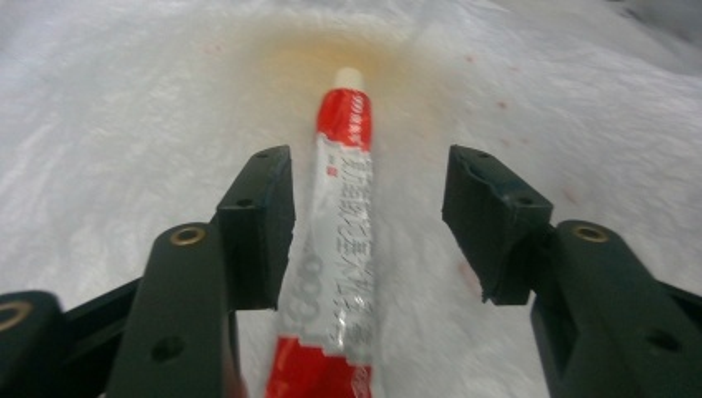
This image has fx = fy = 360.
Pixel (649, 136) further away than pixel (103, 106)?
Yes
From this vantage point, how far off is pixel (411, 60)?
0.197 m
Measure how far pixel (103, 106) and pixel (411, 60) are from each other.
0.149 m
